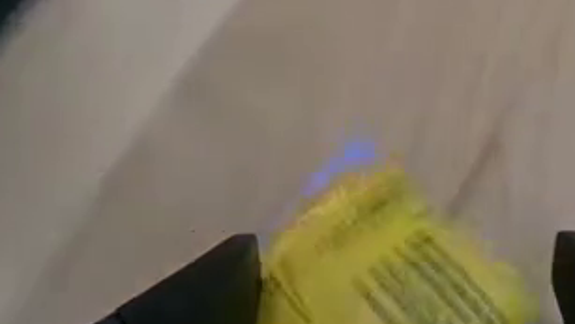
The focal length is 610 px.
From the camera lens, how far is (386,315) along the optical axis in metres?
0.099

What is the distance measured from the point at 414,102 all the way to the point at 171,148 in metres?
0.057

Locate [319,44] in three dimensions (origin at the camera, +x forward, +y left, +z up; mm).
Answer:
(145, -8, 28)

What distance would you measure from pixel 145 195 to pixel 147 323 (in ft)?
0.223

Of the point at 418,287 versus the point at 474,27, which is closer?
the point at 418,287

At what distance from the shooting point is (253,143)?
0.457 feet

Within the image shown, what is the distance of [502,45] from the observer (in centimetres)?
14.0

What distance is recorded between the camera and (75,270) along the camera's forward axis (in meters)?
0.135

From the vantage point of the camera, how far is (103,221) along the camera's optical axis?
13.7 cm

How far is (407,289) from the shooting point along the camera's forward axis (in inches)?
4.03

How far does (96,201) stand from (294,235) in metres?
0.049

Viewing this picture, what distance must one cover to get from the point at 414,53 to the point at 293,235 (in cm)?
5.5

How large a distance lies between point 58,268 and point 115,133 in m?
0.032

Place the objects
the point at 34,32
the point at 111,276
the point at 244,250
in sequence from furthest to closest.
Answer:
the point at 34,32, the point at 111,276, the point at 244,250

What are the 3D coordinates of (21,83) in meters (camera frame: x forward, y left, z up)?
(0.151, 0.063, 0.019)

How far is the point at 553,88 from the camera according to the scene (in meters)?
0.135

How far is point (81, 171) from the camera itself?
0.465ft

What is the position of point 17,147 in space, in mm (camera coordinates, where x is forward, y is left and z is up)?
(146, 62, 4)

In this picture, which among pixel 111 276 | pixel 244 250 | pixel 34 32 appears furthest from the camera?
pixel 34 32

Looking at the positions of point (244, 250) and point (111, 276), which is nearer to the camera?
point (244, 250)

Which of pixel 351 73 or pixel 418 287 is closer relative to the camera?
pixel 418 287

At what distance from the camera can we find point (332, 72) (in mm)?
143
